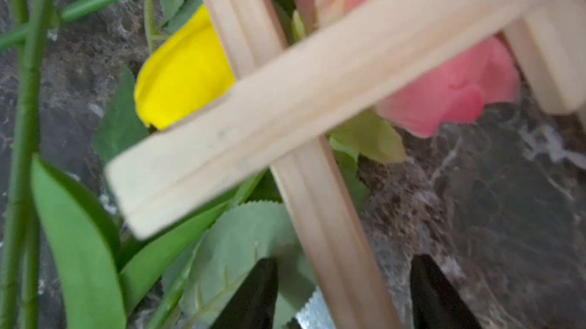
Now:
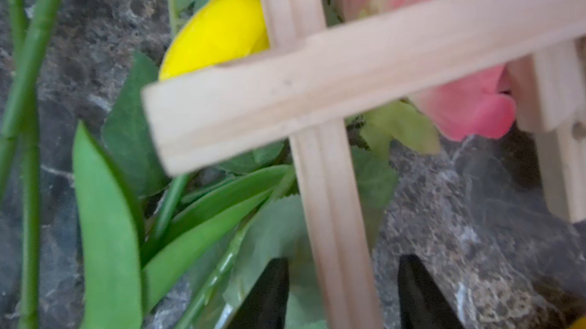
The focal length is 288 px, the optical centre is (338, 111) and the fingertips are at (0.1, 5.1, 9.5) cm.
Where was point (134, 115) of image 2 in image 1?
[114, 125]
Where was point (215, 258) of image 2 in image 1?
[180, 265]
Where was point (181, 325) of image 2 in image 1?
[149, 327]
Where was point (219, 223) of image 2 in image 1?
[182, 233]
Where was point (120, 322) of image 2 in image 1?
[103, 326]
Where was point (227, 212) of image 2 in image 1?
[188, 223]
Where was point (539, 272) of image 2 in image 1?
[539, 321]
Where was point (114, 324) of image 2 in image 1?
[96, 328]
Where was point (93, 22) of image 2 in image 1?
[92, 38]
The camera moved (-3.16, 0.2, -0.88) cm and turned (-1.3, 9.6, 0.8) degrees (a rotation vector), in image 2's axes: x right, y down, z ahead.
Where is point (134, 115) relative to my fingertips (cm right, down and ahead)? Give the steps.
Match in image 1: (114, 125)
Lens distortion: small
With the camera's turn undone = (114, 125) rotated by (1.3, -9.6, -0.8) degrees = (25, 124)
Shift in x = 25 - 134 = -109 px
Pixels from centre = 25 - 338 = -313 px
Depth = (focal length × move right - pixels from centre × move ahead) / shift = (288 × (-3.16) - (-313) × (-0.88)) / (-109) = (-910.08 - 275.44) / (-109) = -1185.52 / (-109) = 10.9 cm
Right of the camera = (x - centre x) × depth / focal length = (134 - 338) × 10.9 / 288 = -7.7 cm
Down from the camera = (y - centre y) × depth / focal length = (115 - 111) × 10.9 / 288 = 0.2 cm
Offset = (right, down, depth) - fingertips = (-7.7, 0.2, 10.9) - (0.1, 5.1, 9.5) = (-7.8, -4.9, 1.4) cm
If I closed now, would that point be between the fingertips? no
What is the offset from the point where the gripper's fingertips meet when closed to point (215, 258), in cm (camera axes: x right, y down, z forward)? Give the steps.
Match in image 1: (180, 265)
Lens distortion: small
With the camera's turn undone = (180, 265) rotated by (1.3, -9.6, -0.8) degrees = (115, 277)
Shift in x = 115 - 215 = -100 px
Pixels from centre = 115 - 338 = -223 px
Depth = (focal length × move right - pixels from centre × move ahead) / shift = (288 × (-3.16) - (-223) × (-0.88)) / (-100) = (-910.08 - 196.24) / (-100) = -1106.32 / (-100) = 11.1 cm
Right of the camera ≈ -4.8 cm
Down from the camera ≈ 5.3 cm
Offset = (right, down, depth) - fingertips = (-4.8, 5.3, 11.1) - (0.1, 5.1, 9.5) = (-4.9, 0.2, 1.6) cm
If I closed now, would that point be between the fingertips? maybe
